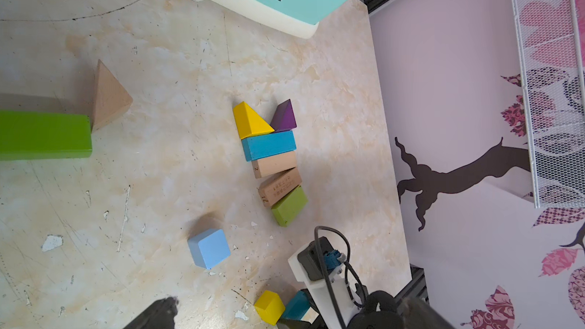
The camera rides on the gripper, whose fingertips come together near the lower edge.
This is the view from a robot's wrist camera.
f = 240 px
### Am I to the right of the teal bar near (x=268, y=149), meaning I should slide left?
Yes

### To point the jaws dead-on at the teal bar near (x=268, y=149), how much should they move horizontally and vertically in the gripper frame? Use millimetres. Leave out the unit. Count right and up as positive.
(-23, -40)

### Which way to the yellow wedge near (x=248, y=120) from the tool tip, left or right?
left

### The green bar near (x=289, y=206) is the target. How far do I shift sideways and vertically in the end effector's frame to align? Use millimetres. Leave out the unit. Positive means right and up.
(+8, -116)

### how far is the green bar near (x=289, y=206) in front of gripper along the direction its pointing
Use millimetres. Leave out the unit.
245

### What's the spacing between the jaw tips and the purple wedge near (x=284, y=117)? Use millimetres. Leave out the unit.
300

